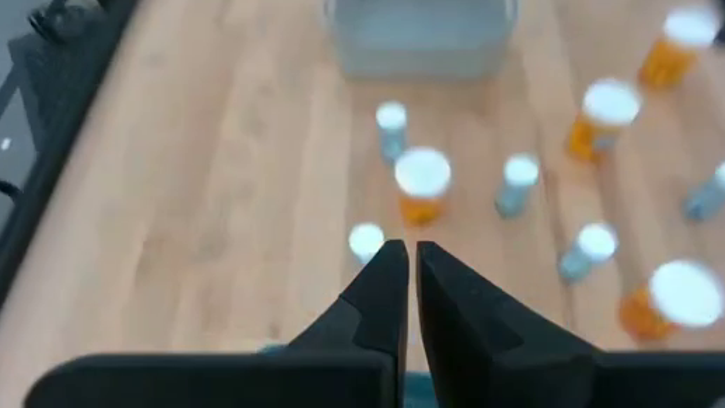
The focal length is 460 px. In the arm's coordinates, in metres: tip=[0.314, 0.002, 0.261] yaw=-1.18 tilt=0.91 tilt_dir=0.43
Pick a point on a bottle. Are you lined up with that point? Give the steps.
Bottle: at (522, 166)
Going straight down, the gripper lands at: (407, 403)
Offset right in the picture ≈ 0.101 m
Offset up in the picture ≈ 0.166 m
Picture right, in the arm's axes = (cos(yaw), sin(yaw)) = (cos(-1.18), sin(-1.18)) = (0.381, -0.925)
Picture up, in the arm's axes = (-sin(yaw), cos(yaw)) = (0.925, 0.381)
Move = offset right × picture right + offset up × picture up = 0.101 × (0.381, -0.925) + 0.166 × (0.925, 0.381) = (0.192, -0.030) m
New position = tip + move = (0.314, 0.002) + (0.192, -0.030) = (0.506, -0.028) m
Distance to move = √(0.192² + (-0.030)²) = 0.194 m
Lined up (within 0.02 m)? 0.194 ≥ 0.02, so no
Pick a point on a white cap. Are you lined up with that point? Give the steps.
White cap: at (686, 290)
Going straight down, the gripper lands at: (407, 403)
Offset right in the picture ≈ 0.192 m
Offset up in the picture ≈ 0.059 m
Picture right, in the arm's axes = (cos(yaw), sin(yaw)) = (cos(-1.18), sin(-1.18)) = (0.381, -0.925)
Picture up, in the arm's axes = (-sin(yaw), cos(yaw)) = (0.925, 0.381)
Move = offset right × picture right + offset up × picture up = 0.192 × (0.381, -0.925) + 0.059 × (0.925, 0.381) = (0.128, -0.155) m
New position = tip + move = (0.314, 0.002) + (0.128, -0.155) = (0.442, -0.153) m
Distance to move = √(0.128² + (-0.155)²) = 0.201 m
Lined up (within 0.02 m)? 0.201 ≥ 0.02, so no
